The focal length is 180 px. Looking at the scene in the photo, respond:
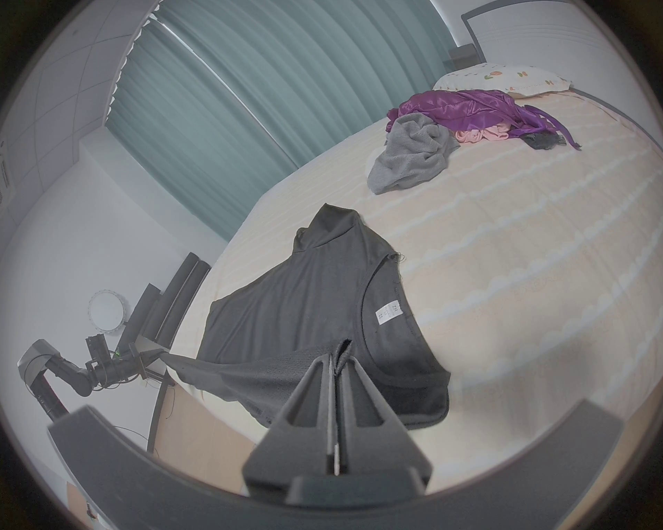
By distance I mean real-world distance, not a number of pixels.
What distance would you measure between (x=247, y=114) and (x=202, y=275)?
75.64 inches

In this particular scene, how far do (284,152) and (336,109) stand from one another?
23.15 inches

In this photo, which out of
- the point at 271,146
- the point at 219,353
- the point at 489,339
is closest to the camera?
the point at 489,339

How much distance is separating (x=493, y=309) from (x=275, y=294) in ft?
1.22

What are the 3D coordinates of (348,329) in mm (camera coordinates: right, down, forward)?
(23, 84, 228)

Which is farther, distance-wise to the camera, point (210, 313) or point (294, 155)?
point (294, 155)

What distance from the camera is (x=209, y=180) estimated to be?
66.91 inches

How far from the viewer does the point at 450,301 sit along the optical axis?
178 millimetres

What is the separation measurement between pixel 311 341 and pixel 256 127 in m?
1.77

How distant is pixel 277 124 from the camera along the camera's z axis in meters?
1.23

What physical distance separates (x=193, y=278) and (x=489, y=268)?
2.62m

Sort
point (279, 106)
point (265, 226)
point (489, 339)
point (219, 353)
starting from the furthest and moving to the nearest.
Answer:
point (279, 106)
point (265, 226)
point (219, 353)
point (489, 339)

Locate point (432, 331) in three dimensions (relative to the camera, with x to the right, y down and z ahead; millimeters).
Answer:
(109, 72, 171)

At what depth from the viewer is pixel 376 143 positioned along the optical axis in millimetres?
633

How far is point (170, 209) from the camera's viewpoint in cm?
178.9

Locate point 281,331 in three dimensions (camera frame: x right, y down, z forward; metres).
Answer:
(-0.088, 0.116, 0.298)

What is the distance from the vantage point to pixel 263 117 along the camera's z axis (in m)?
1.18

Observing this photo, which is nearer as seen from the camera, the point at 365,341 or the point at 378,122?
the point at 365,341

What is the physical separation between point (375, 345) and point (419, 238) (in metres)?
0.17

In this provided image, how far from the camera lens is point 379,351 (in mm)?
185

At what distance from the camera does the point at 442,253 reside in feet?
0.71

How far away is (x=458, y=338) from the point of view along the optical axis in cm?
15.1

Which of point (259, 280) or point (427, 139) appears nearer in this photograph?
point (427, 139)
